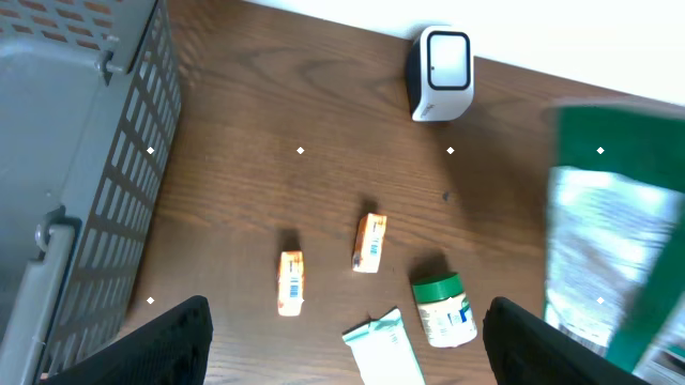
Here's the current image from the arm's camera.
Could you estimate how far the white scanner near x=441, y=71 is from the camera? Roughly 50.8 centimeters.
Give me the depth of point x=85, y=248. About 22.6 centimeters.
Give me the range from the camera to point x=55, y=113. That's 43.5 centimeters.
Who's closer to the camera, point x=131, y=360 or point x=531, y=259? Going with point x=131, y=360.
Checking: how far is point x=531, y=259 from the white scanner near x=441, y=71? It comes to 33.3 centimeters.
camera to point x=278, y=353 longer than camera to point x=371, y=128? No
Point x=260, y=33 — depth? That's 53.2 centimeters.
